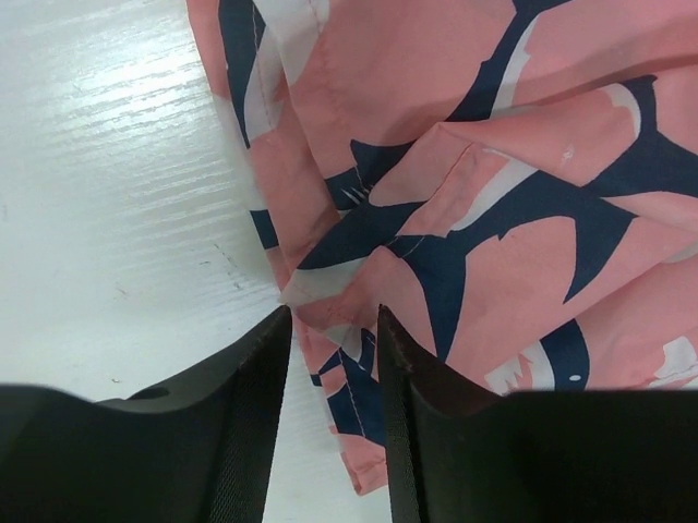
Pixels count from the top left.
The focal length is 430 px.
Determine whether the surface at <322, 47> or the surface at <292, 214> is closer to the camera. Answer in a sentence.
That's the surface at <322, 47>.

Tell which is farther away: the surface at <227, 92> or the surface at <175, 259>. Answer in a sentence.
The surface at <175, 259>, it's more distant.

From where this photo was taken, how far away is the surface at <414, 290>? A rough figure will do. Answer in a sentence.
The depth is 163 mm.

Q: distance between the surface at <656, 146> and the surface at <227, 92>? A rough figure will do. Tell me briefly.
Somewhere around 139 mm.

distance from camera to the surface at <603, 180>? A rough figure will do. Tell me briefly.
144 mm, roughly.

How far is the surface at <656, 146> from where the picture was taken? A rough figure will do. Tell me briefly.
Depth: 141 mm.

What is the Euclidean distance between the surface at <322, 47> and the surface at <414, 290>? A rough figure will do. Tell me briefly.
90 mm or so.

